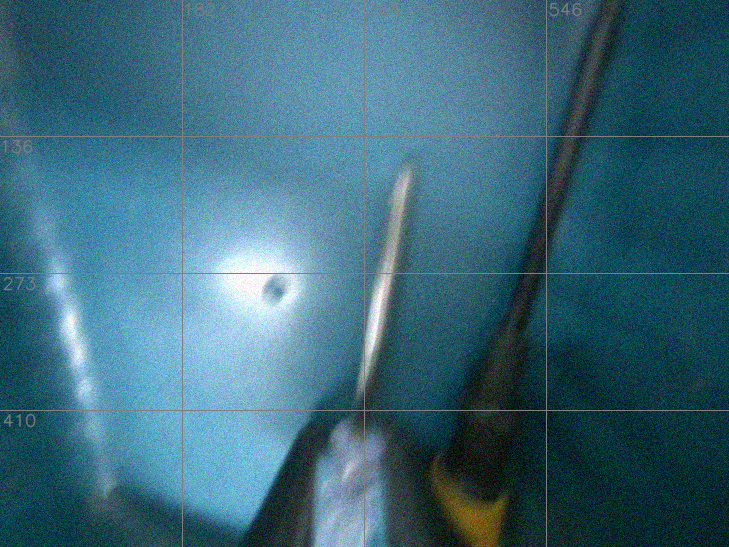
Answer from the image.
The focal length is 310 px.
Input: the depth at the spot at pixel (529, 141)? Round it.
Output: About 7 centimeters.
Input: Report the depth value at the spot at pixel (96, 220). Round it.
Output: About 8 centimeters.
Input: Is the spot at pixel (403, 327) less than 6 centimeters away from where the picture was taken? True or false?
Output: False.
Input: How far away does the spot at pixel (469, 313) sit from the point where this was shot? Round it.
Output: About 8 centimeters.
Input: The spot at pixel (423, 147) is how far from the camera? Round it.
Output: About 7 centimeters.
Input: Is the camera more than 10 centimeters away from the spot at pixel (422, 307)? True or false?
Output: False.
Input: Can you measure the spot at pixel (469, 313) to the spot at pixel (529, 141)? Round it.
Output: About 4 centimeters.
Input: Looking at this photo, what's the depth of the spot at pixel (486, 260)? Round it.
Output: About 8 centimeters.
